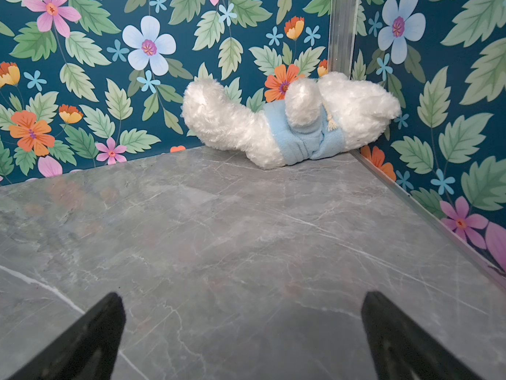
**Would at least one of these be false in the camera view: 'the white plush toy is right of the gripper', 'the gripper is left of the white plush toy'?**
no

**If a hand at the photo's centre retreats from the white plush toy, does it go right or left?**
left

